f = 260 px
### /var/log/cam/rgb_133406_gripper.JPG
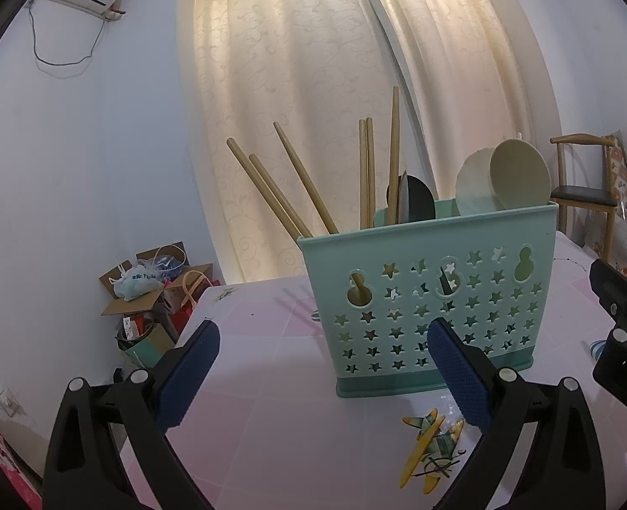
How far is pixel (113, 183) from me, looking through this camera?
1.227m
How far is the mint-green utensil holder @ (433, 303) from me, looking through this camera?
0.131m
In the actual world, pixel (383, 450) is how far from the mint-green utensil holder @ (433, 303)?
0.111m
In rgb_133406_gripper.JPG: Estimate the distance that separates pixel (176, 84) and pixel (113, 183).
0.714m
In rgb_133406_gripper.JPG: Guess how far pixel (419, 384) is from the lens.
0.157m
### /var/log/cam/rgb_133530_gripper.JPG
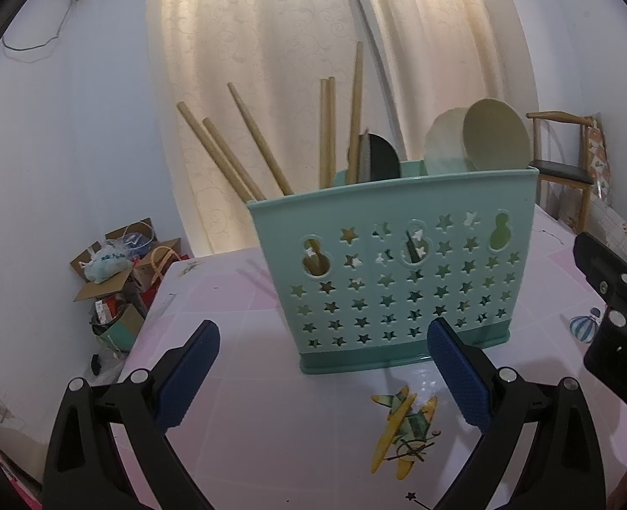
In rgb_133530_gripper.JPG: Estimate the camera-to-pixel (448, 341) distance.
0.087m
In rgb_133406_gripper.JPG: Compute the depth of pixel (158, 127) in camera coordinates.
1.178m
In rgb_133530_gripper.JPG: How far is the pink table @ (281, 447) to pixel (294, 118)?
1.269m
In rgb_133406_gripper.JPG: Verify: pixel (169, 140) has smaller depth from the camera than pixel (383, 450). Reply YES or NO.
NO
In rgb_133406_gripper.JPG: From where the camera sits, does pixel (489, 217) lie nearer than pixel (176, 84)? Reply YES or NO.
YES
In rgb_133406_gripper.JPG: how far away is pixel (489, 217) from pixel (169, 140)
1.535m
